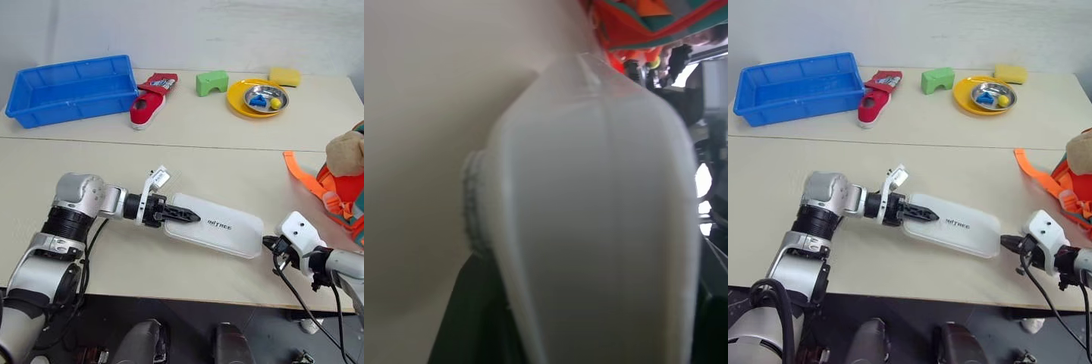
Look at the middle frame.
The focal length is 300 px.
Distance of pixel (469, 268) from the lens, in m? 0.069 m
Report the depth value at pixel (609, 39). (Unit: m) 0.295 m
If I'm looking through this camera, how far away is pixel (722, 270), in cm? 6.8 cm
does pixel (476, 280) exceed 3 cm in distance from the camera yes
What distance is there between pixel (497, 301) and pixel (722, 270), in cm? 5.1 cm
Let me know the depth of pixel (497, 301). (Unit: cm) 6.3 cm
